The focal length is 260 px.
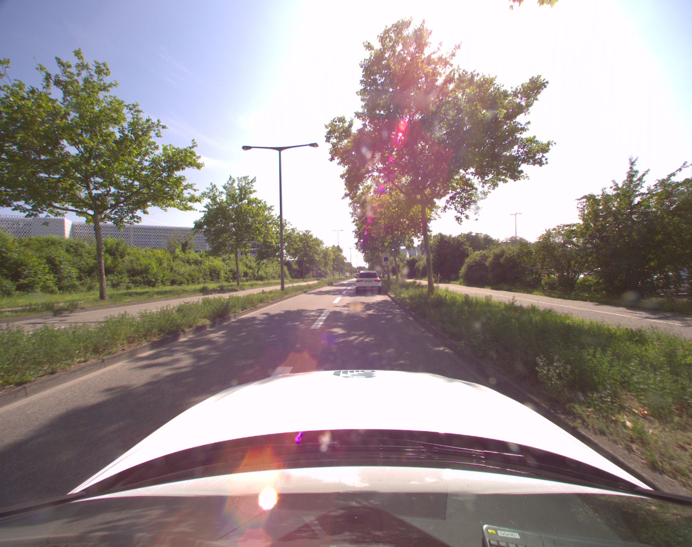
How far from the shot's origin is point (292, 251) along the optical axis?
1896 inches

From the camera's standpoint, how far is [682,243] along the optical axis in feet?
29.8

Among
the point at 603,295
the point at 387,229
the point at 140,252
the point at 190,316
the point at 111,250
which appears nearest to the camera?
the point at 190,316

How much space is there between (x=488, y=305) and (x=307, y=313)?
262 inches

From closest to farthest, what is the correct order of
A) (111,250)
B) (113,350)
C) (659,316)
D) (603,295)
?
1. (113,350)
2. (659,316)
3. (603,295)
4. (111,250)

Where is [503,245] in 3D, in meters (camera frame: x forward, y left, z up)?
(20.10, -11.89, 2.05)

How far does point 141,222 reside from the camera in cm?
1682

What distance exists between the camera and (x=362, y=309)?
1050 centimetres

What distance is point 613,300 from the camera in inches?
394

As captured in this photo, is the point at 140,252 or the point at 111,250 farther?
the point at 140,252

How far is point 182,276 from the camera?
3616 cm

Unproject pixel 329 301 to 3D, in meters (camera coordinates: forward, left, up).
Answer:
(13.78, 1.14, -1.53)

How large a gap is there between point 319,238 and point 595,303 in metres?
66.3

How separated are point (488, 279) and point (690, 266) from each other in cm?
1364

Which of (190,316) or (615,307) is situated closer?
(190,316)

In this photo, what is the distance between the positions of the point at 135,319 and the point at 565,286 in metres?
18.5

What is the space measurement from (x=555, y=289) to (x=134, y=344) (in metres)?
18.5

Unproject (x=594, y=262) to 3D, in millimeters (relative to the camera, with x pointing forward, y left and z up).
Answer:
(11870, -11158, 422)

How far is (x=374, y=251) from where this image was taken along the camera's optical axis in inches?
2131

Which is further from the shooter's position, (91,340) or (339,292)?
(339,292)

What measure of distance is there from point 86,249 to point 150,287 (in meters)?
9.51

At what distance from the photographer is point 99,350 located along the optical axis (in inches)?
176

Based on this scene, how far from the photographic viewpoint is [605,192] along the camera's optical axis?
1142 centimetres
